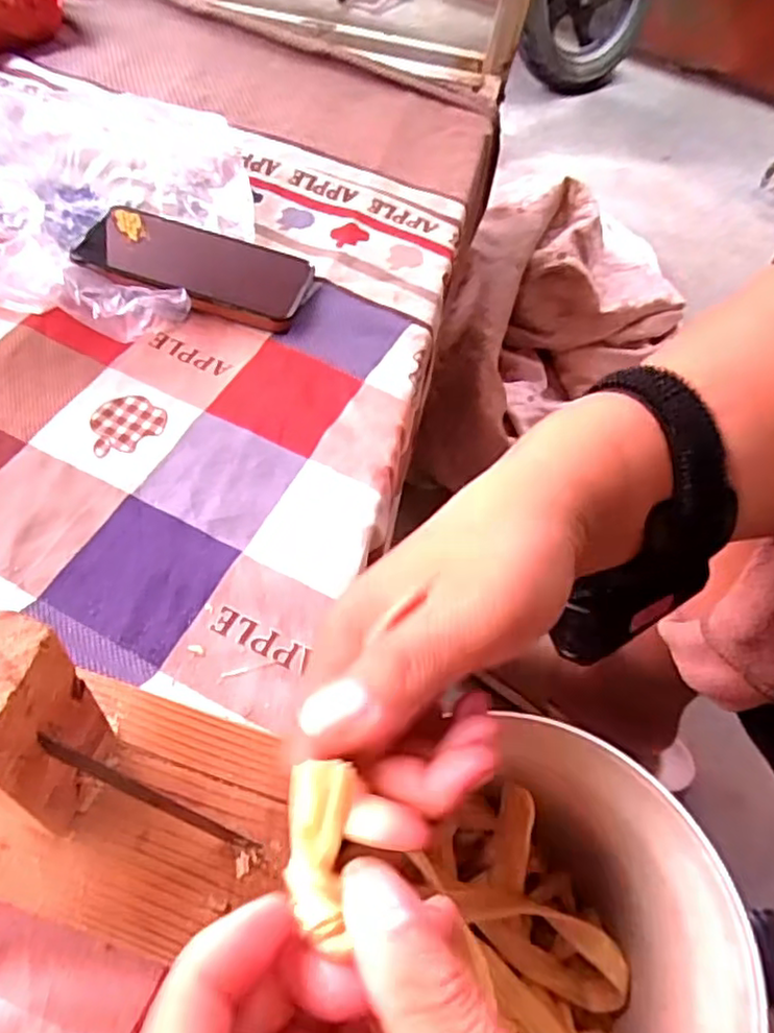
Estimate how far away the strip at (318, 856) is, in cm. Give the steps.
Edges: (326, 760), (318, 951)
Physical span ≈ 4.6 cm
Span in pixels = √((326 − 318)² + (951 − 760)²) = 191 px
Focal length ≈ 690 px
Depth = focal length × physical span ÷ span in pixels = 690 × 4.6 ÷ 191 = 16.6 cm
